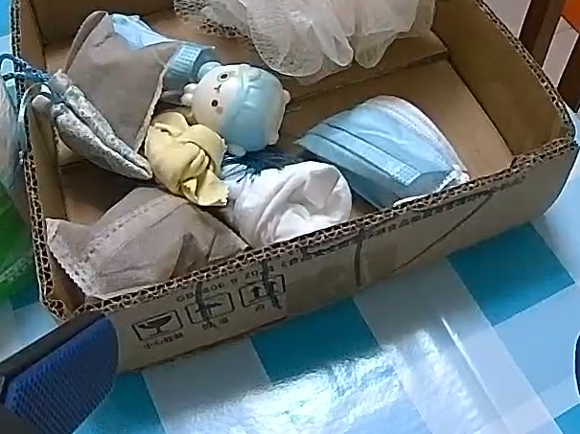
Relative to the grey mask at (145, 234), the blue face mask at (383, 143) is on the right in the image.
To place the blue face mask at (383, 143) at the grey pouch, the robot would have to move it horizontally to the left in the image.
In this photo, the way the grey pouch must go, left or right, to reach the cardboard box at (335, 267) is right.
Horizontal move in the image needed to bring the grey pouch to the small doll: right.
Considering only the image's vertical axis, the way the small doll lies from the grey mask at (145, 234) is up.
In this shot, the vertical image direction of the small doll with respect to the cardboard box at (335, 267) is up.
